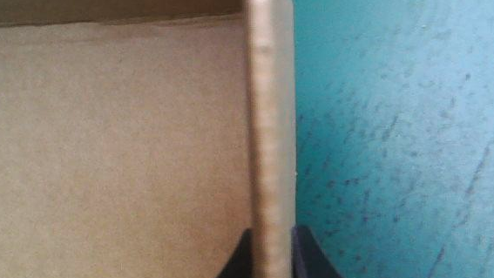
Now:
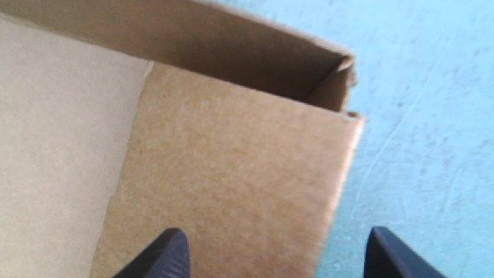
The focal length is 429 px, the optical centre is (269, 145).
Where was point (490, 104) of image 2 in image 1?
out of view
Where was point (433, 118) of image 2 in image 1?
out of view
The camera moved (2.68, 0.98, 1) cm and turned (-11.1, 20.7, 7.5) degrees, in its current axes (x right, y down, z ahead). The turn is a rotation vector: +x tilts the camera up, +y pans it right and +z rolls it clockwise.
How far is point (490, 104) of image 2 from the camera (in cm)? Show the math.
Match in image 1: out of view, so can't triangulate
Depth: about 23.3 cm
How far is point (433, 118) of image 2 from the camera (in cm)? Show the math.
Match in image 1: out of view, so can't triangulate
Depth: about 23.3 cm
